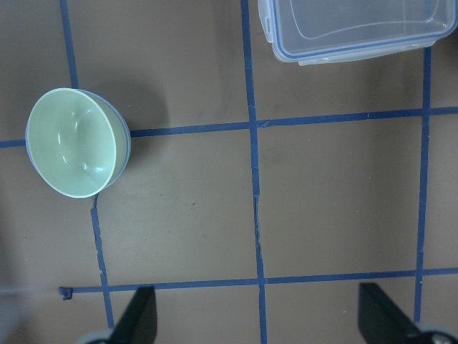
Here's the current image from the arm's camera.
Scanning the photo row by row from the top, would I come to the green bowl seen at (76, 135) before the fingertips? yes
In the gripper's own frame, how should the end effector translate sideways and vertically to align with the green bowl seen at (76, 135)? left 23.2 cm; up 8.0 cm
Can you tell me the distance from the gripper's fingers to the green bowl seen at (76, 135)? approximately 40.4 cm
